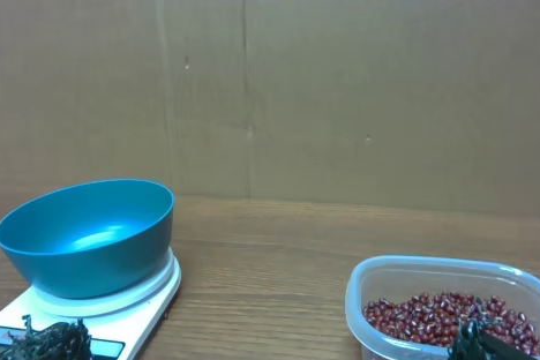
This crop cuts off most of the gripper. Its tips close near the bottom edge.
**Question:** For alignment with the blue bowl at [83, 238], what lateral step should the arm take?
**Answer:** Left: 22.4cm.

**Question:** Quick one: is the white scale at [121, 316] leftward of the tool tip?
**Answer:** Yes.

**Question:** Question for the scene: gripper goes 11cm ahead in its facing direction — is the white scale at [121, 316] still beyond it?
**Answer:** Yes.

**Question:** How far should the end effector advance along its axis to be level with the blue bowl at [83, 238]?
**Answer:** About 31.2cm.

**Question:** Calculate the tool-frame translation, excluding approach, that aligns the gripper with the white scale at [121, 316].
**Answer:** Left: 14.1cm, then down: 16.8cm.

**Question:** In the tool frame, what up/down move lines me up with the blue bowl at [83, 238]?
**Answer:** Down: 14.6cm.

